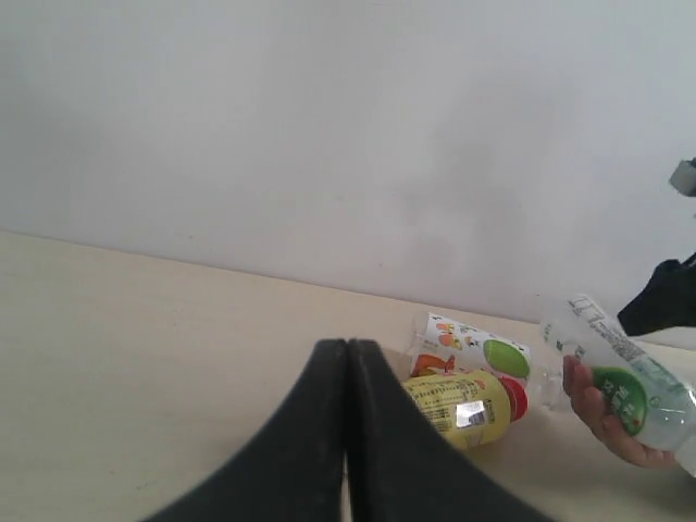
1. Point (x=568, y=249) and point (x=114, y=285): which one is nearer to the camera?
point (x=114, y=285)
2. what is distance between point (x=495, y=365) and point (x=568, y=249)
0.28 meters
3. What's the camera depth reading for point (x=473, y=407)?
0.45 meters
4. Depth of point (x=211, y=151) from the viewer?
0.63 meters
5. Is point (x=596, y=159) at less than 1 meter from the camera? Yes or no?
yes
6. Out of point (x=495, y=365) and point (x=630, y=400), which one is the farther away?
point (x=495, y=365)
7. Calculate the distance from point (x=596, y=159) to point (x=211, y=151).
0.47 meters
